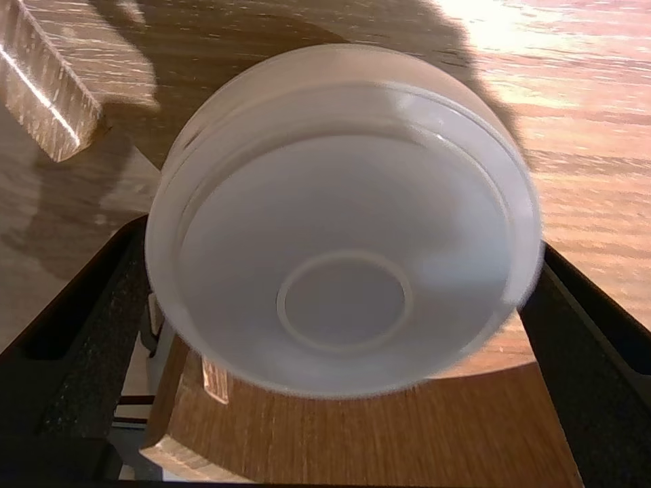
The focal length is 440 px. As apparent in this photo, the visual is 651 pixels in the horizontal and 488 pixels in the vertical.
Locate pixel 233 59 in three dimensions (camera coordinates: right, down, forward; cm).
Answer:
(-2.4, -4.8, 11.5)

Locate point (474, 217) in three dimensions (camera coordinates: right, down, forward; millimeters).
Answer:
(26, -5, 80)

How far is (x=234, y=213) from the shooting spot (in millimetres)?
76

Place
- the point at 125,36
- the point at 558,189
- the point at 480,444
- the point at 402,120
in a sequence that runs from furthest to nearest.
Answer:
the point at 480,444
the point at 558,189
the point at 125,36
the point at 402,120

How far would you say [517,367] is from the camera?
1.122 feet

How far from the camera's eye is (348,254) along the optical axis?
81 mm

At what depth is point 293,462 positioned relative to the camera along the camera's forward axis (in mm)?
268

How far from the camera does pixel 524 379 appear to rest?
0.333 m

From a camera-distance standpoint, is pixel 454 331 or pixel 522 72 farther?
pixel 522 72

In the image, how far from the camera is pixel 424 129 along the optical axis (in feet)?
0.248

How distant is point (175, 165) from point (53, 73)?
2.55 inches

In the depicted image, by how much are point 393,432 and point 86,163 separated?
72.0 centimetres

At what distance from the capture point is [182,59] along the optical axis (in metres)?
0.114

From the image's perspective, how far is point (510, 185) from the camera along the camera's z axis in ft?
0.273

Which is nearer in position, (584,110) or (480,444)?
(584,110)

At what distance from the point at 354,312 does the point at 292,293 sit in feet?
0.043

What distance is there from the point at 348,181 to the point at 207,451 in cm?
21.1

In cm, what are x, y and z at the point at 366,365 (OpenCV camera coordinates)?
(0.9, 2.7, 9.9)

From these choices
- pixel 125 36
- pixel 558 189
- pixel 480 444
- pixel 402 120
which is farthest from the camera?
pixel 480 444

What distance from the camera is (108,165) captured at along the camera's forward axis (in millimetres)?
779

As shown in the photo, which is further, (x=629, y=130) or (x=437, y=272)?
(x=629, y=130)

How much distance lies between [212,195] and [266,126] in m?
0.015

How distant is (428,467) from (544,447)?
0.076 metres
